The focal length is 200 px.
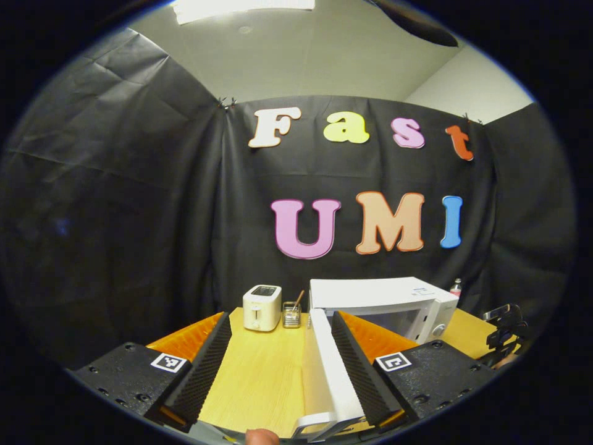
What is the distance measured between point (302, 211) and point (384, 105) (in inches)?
33.91

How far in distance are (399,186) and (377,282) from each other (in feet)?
1.740

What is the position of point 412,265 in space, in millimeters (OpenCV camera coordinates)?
(539, 219, 782)

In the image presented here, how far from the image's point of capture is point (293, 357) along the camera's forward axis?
0.453 m

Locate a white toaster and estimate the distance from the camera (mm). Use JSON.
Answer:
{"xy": [262, 307], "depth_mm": 596}

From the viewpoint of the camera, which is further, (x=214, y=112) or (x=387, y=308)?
(x=214, y=112)

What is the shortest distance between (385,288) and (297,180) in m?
0.636

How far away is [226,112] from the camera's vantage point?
96.5 cm

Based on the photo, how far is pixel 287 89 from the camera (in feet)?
3.572

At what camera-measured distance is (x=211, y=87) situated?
1.060 meters

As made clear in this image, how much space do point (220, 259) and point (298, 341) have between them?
542mm

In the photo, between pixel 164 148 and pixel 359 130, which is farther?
pixel 359 130

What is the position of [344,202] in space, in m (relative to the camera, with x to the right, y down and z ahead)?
(0.212, -0.101, 0.852)

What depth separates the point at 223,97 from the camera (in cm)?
104.9

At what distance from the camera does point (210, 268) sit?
2.788 ft

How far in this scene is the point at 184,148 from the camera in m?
0.674

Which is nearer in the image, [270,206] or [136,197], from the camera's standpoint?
[136,197]

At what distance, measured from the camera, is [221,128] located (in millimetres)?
923
